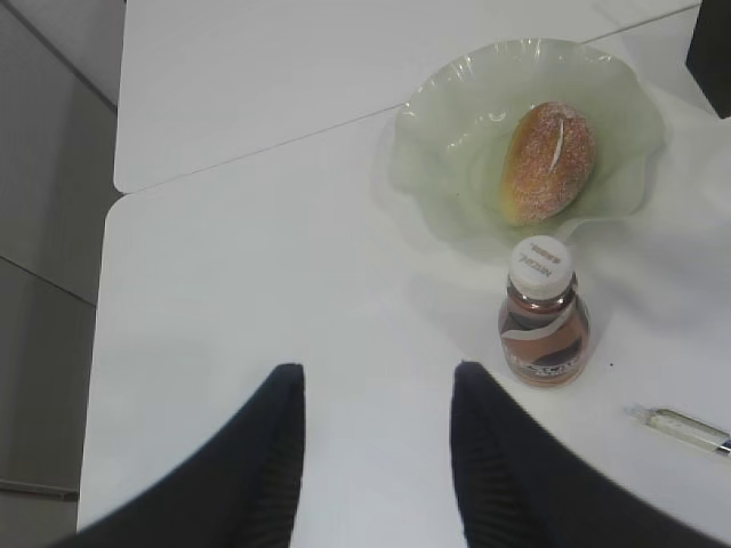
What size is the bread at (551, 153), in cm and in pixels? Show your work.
Real span ≈ 10.3 cm
Endpoints: (529, 224), (567, 105)
Span in pixels = sqrt((567 - 529)^2 + (224 - 105)^2) = 125 px
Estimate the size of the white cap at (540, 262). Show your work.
Real span ≈ 3.4 cm
Endpoints: (540, 235), (540, 299)
Span in pixels = 299 - 235 = 64 px
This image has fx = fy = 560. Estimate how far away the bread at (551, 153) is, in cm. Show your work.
Distance = focal length * real span / span in pixels = 560 * 10.3 / 125 = 46.1 cm
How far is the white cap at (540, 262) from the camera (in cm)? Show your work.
Distance = focal length * real span / span in pixels = 560 * 3.4 / 64 = 29.8 cm
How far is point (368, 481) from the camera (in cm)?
42.8
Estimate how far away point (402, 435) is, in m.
0.44
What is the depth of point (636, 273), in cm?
44.3
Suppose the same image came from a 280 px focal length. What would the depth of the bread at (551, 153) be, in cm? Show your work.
Distance = focal length * real span / span in pixels = 280 * 10.3 / 125 = 23.1 cm
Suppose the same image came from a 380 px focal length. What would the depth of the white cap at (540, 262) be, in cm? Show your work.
Distance = focal length * real span / span in pixels = 380 * 3.4 / 64 = 20.2 cm
